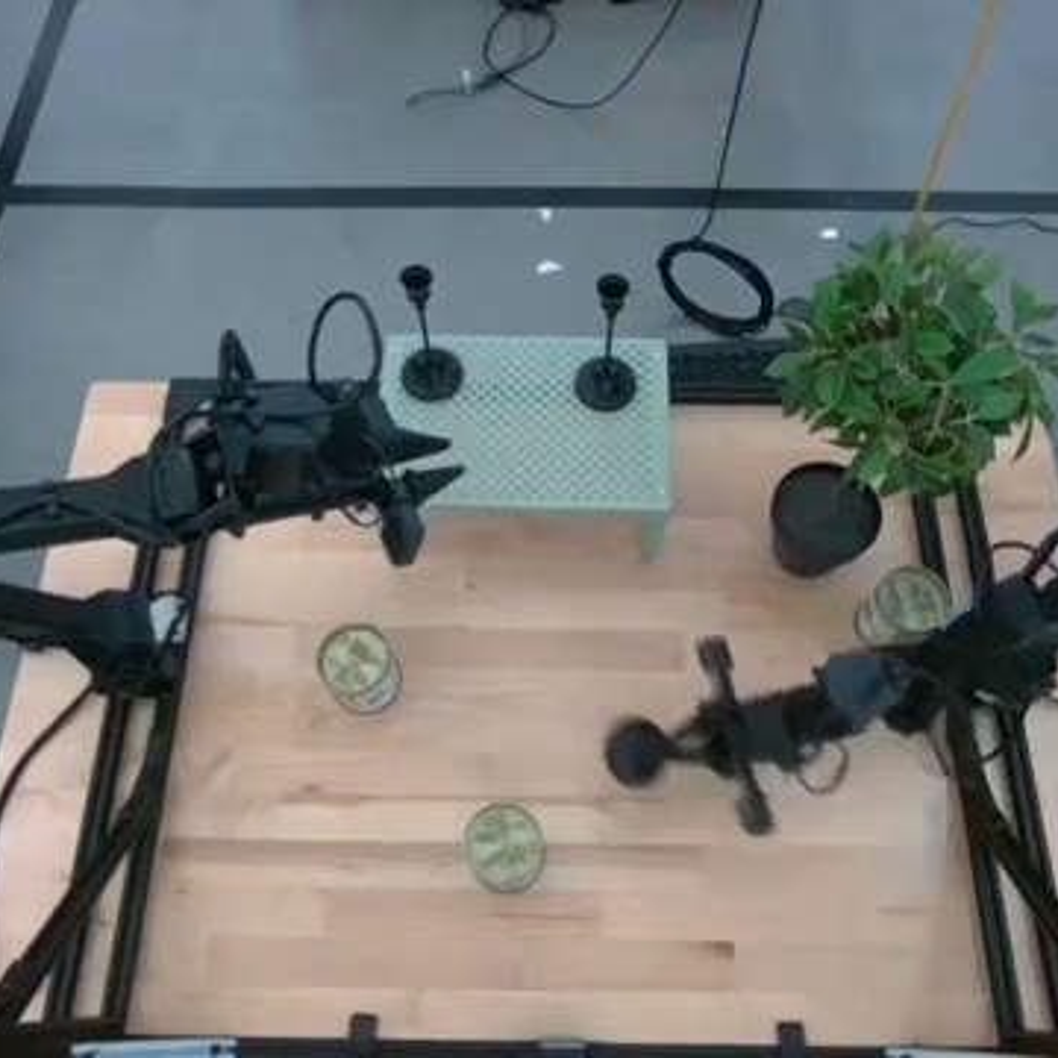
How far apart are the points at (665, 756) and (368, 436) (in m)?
0.383
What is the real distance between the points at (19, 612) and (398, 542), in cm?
34.3
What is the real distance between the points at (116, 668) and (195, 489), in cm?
27.4
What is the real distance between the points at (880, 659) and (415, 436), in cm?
45.6
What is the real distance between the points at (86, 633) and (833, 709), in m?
0.684
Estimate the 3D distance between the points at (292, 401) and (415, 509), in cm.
14.0
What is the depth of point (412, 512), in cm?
79.9
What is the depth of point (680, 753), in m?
0.837
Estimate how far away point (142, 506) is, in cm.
72.8
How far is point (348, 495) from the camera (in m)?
0.813
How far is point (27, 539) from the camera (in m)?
0.712
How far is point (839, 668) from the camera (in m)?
0.781
